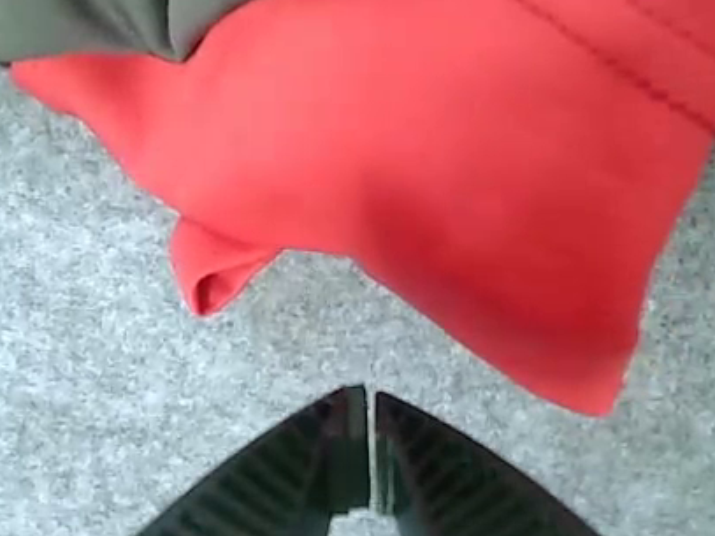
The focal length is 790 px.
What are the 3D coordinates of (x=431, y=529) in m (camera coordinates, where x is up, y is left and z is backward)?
(-0.033, -0.009, -0.098)

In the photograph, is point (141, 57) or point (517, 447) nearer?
point (141, 57)

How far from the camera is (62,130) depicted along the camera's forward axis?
193mm

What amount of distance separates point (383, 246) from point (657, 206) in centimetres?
4.3

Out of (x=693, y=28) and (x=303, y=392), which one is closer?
(x=693, y=28)

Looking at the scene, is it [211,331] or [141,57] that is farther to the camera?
[211,331]

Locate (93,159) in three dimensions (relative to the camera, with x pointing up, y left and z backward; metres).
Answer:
(0.026, 0.062, -0.194)

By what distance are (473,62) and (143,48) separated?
0.077m

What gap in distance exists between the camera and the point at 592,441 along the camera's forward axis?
0.661 ft

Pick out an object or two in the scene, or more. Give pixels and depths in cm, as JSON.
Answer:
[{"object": "red shirt", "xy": [452, 148], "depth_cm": 10.7}]

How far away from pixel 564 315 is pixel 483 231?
0.055 ft

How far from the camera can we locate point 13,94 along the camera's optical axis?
0.192 metres

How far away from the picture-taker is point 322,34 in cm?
11.3

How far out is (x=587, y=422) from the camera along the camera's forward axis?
0.200 metres

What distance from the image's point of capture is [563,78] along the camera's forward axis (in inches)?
3.79

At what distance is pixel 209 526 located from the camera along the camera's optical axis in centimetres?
9.9

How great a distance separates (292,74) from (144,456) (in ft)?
0.452

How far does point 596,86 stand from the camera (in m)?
0.094
